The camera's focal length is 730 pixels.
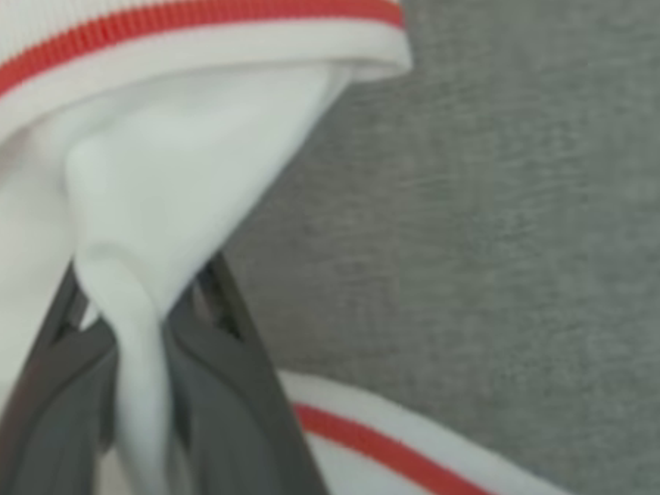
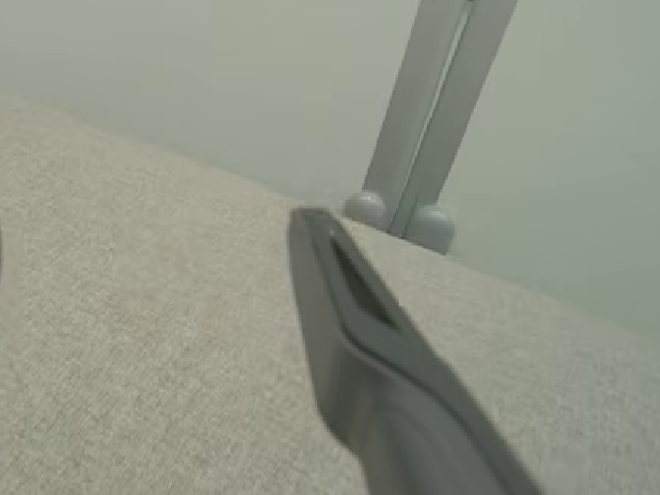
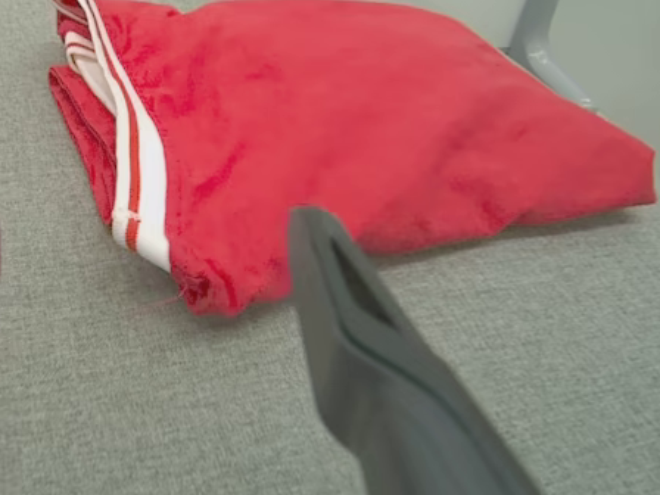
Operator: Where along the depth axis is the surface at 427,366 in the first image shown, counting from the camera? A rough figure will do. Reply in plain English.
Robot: From where the picture was taken, the surface at 427,366 in the first image shown is about 0.14 metres away.
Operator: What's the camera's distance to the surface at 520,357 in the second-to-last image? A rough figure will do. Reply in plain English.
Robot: Along the camera's viewing axis, the surface at 520,357 in the second-to-last image is 0.37 metres out.
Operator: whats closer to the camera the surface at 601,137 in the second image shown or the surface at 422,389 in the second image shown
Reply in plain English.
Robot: Comparing the surface at 601,137 in the second image shown and the surface at 422,389 in the second image shown, the smaller distance from the camera belongs to the surface at 422,389 in the second image shown.
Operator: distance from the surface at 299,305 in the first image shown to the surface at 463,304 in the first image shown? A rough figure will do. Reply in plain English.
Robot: The Euclidean distance from the surface at 299,305 in the first image shown to the surface at 463,304 in the first image shown measures 0.03 metres.
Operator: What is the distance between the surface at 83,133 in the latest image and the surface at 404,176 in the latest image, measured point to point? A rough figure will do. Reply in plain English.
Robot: As the crow flies, the surface at 83,133 in the latest image to the surface at 404,176 in the latest image is 0.12 metres.
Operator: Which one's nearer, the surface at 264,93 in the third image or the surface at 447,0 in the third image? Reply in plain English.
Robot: Between the surface at 264,93 in the third image and the surface at 447,0 in the third image, the one closer to the camera is the surface at 264,93 in the third image.
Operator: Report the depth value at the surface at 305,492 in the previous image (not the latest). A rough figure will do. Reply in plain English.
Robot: Seen from the camera, the surface at 305,492 in the previous image (not the latest) lies at a depth of 0.26 metres.
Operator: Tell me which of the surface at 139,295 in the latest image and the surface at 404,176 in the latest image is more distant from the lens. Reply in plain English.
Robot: Of the surface at 139,295 in the latest image and the surface at 404,176 in the latest image, the more distant from the viewpoint is the surface at 404,176 in the latest image.
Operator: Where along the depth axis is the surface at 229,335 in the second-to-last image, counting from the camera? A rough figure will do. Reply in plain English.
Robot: In camera coordinates, the surface at 229,335 in the second-to-last image has a depth of 0.31 metres.
